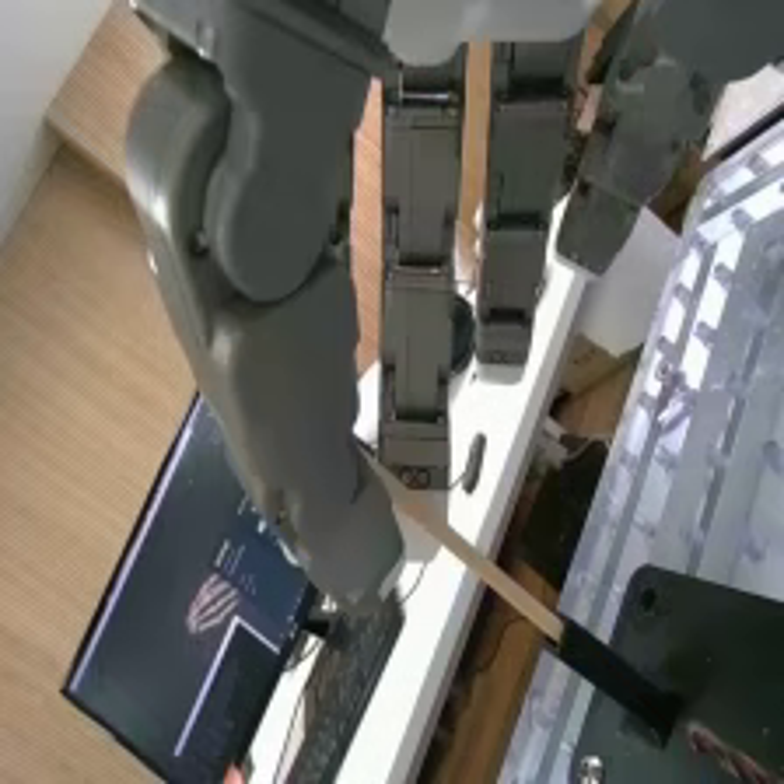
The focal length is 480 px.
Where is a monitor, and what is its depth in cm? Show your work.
Location: (166, 614)
Edge pixels: (121, 562), (293, 640)
Size in the image = sqrt((293 - 121)^2 + (640 - 562)^2) = 189 px
Physical size ≈ 32.3 cm
Distance = focal length * physical size / size in the image = 480 * 32.3 / 189 = 82.0 cm
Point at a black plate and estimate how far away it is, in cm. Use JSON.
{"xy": [701, 631], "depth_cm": 14.9}
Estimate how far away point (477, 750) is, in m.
1.725
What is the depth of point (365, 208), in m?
2.614
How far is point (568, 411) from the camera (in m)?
2.229
